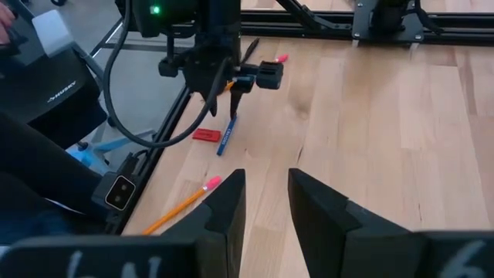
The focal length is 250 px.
* **the blue crayon seen at (234, 120) L/R of the jaws:** Left
* **the small red eraser seen at (204, 134) distance to camera:** 442 mm
* **the small red eraser seen at (204, 134) left or right of hand:** Left
* **the blue crayon seen at (234, 120) forward offset from the fingertips along the gripper's pointing direction:** 341 mm
